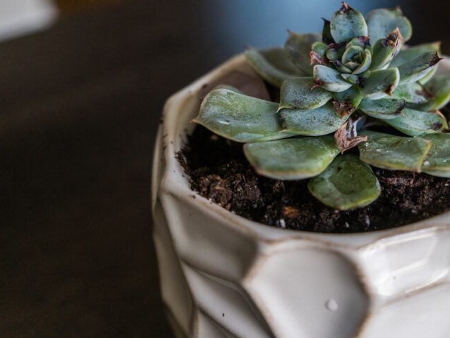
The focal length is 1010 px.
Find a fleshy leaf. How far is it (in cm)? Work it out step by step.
Location: (240, 116)
Endpoints: (201, 106), (290, 134)
Size in pixels = √((290 − 201)² + (134 − 106)²) = 93 px
True size ≈ 2.5 cm
Depth = focal length × true size / size in pixels = 1010 × 2.5 / 93 = 27.2 cm
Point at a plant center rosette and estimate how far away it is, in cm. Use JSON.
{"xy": [346, 110], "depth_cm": 27.2}
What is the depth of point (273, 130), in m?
0.273
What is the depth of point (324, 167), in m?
0.264
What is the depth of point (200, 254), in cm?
26.1
